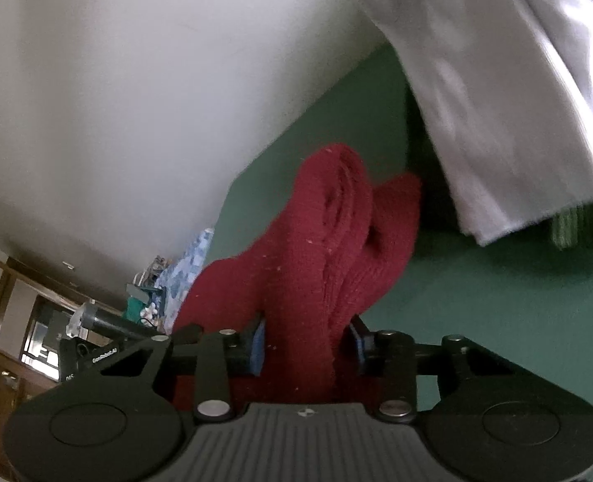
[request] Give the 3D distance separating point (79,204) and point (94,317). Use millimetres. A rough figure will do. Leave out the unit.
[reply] 548
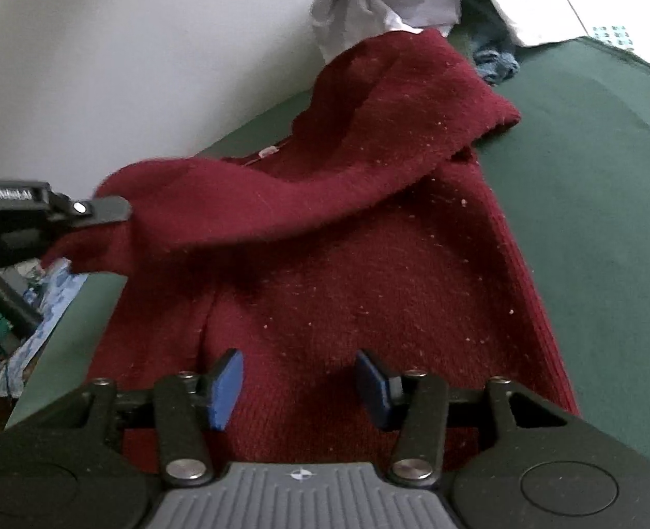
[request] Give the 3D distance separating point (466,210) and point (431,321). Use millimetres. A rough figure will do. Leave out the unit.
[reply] 69
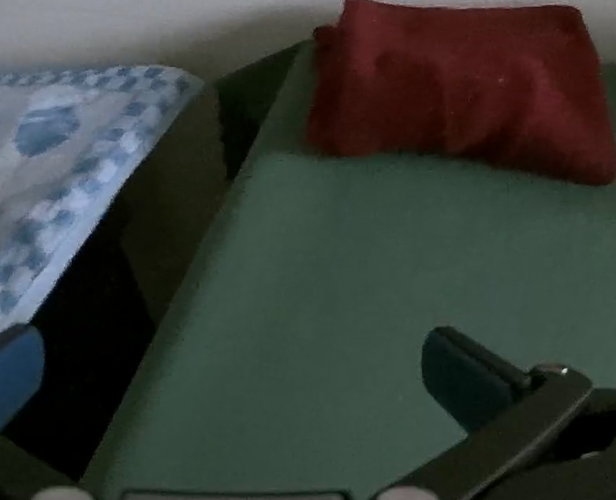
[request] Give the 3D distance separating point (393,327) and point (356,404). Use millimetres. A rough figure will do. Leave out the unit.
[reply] 56
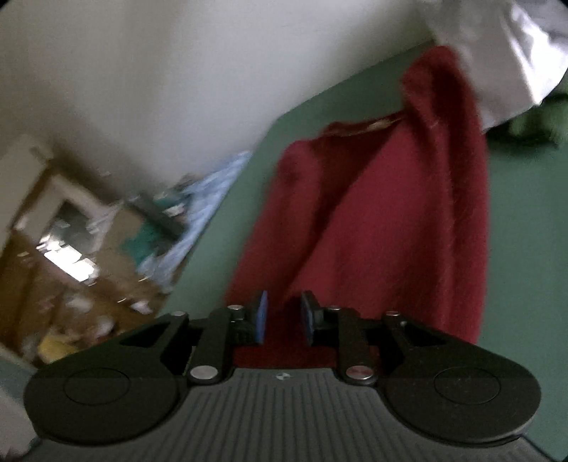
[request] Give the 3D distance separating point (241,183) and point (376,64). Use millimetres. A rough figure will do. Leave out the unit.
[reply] 411
